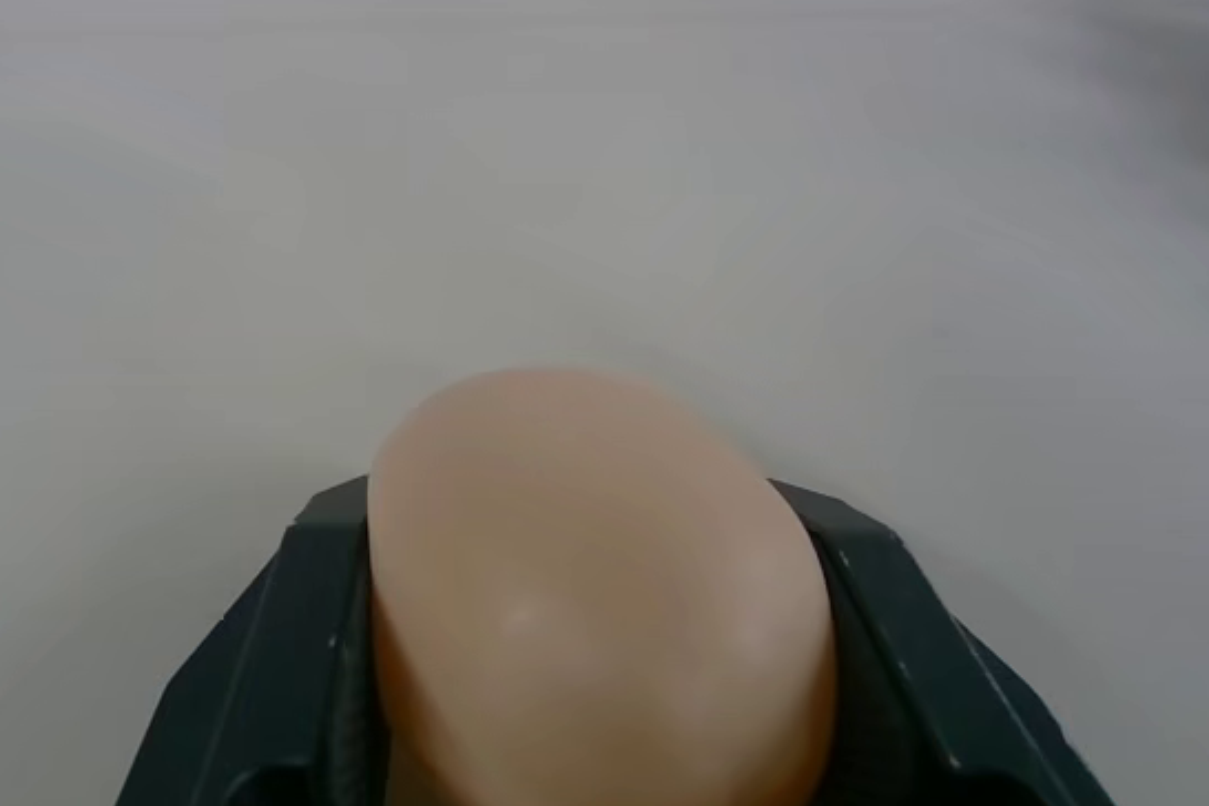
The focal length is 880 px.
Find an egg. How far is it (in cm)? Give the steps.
Position in the image: (603, 614)
Opposite edges: (376, 639), (829, 618)
Size in pixels = √((829 − 376)² + (639 − 618)²) = 453 px
Physical size ≈ 3.6 cm
Distance from the camera = focal length × physical size / size in pixels = 880 × 3.6 / 453 = 7.0 cm
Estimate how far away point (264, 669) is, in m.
0.06
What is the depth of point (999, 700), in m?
0.06
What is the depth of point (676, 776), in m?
0.06
